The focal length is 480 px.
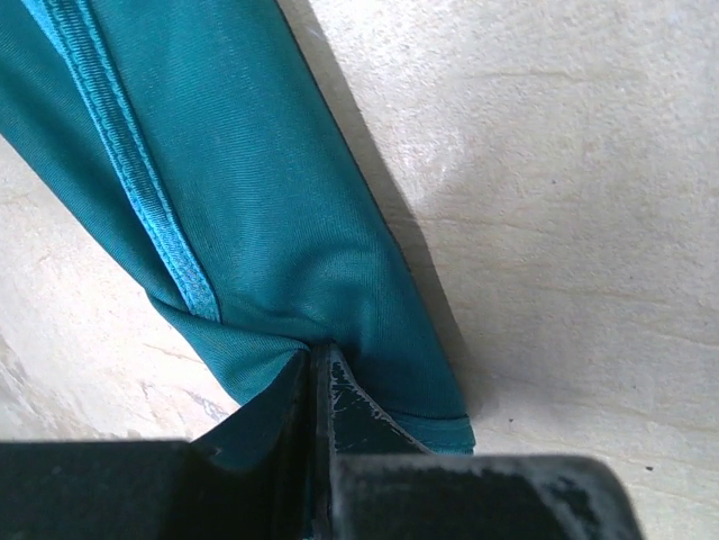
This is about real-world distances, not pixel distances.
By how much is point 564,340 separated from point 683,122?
0.054 metres

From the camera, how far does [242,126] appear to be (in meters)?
0.116

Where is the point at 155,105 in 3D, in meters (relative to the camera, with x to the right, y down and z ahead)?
(-0.054, -0.044, 0.126)

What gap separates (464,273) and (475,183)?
0.024 meters

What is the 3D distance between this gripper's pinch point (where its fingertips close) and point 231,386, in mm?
37

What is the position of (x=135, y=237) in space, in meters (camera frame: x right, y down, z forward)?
(-0.069, -0.010, 0.147)

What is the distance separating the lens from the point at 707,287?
0.100m

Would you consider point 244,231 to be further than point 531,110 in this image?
Yes

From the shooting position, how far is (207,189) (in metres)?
0.130

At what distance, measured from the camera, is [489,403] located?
0.138m

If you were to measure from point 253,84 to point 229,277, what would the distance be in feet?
0.182

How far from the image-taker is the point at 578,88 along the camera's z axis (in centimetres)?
9.3

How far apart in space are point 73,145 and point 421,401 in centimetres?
12.7

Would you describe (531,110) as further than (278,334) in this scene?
No

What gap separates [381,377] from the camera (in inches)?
5.27

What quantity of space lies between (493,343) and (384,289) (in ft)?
0.108

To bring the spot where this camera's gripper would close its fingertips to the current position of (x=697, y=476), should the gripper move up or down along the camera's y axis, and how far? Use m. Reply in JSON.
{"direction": "down", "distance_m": 0.025}

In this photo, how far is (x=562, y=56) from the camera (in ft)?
0.301

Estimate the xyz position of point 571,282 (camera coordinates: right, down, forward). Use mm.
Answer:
(48, 3, 111)

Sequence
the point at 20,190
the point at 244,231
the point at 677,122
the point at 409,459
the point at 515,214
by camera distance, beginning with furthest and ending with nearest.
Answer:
the point at 20,190, the point at 244,231, the point at 515,214, the point at 677,122, the point at 409,459

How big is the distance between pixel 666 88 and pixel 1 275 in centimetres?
28.1

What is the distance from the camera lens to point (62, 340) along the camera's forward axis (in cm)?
24.0

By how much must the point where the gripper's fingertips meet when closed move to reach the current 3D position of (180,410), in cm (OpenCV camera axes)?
(-7.1, 3.8, 7.1)

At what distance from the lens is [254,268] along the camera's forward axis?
5.25 inches

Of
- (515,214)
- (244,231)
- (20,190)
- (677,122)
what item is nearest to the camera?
(677,122)

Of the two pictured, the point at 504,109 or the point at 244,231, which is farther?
the point at 244,231

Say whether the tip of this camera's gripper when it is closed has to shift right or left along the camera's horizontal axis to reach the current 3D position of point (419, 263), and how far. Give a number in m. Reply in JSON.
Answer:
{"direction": "right", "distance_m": 0.027}
